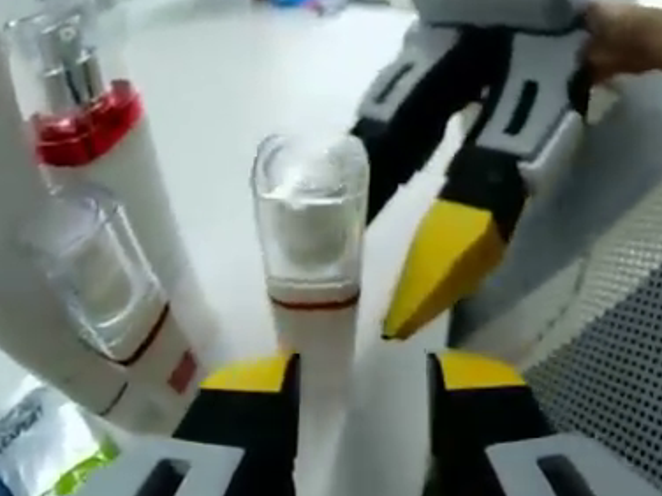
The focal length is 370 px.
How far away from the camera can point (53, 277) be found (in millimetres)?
70

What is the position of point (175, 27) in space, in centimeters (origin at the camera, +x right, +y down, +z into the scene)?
(-32.4, -43.0, 61.0)

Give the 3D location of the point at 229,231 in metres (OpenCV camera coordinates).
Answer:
(-0.066, -0.010, 0.238)

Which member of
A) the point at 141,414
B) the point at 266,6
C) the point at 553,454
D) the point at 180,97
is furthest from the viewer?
the point at 266,6

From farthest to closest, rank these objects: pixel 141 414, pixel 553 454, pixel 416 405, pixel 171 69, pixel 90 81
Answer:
1. pixel 171 69
2. pixel 416 405
3. pixel 141 414
4. pixel 90 81
5. pixel 553 454

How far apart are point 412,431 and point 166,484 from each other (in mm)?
124

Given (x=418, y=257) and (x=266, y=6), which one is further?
(x=266, y=6)

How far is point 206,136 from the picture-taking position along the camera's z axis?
1.040 ft

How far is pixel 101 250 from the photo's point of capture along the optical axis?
0.246 ft

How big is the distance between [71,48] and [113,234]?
2.22 inches

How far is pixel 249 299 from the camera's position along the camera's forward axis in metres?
0.203

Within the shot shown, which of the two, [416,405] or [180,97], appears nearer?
[416,405]

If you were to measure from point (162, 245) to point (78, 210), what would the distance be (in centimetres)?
5.6

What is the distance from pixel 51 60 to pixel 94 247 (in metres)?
0.055

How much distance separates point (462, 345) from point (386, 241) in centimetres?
8.1

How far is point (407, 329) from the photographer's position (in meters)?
0.113

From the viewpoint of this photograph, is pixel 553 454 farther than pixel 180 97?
No

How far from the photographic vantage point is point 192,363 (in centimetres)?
12.2

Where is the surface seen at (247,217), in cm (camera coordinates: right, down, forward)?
(-5.6, -2.0, 24.8)

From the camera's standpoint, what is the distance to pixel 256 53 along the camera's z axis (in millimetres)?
475

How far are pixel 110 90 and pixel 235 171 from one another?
188mm

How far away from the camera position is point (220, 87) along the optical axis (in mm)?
394

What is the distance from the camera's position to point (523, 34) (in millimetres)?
113
